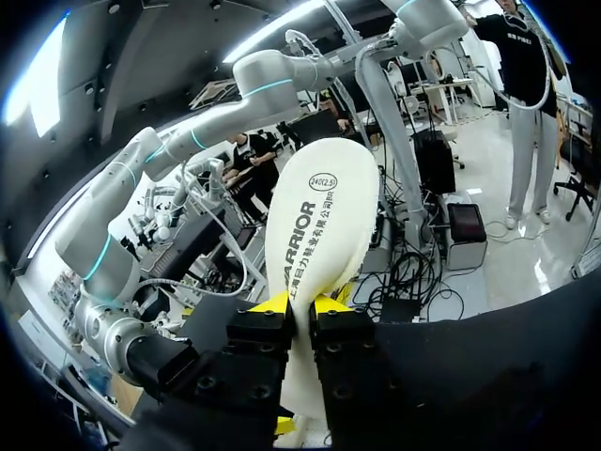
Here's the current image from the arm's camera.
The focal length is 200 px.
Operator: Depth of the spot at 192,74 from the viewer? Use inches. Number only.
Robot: 115.8
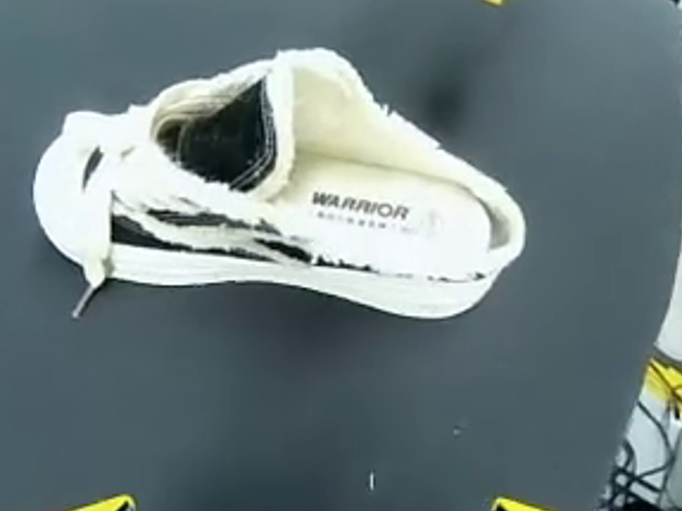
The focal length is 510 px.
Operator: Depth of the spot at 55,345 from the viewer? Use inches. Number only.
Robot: 9.7
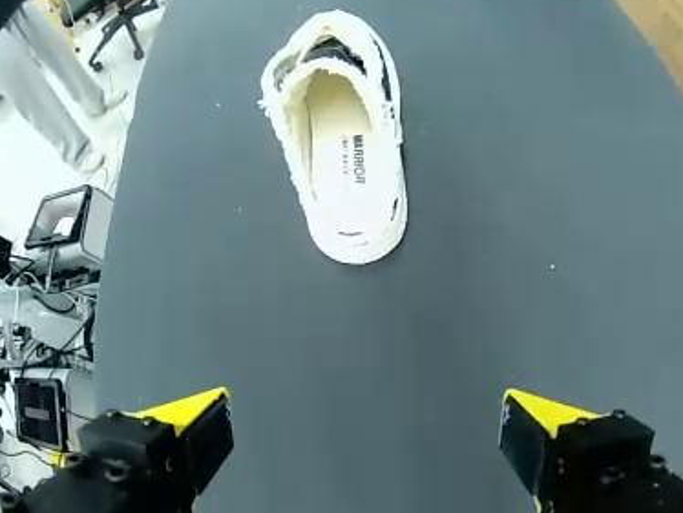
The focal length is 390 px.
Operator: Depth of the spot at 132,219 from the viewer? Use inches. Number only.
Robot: 14.0
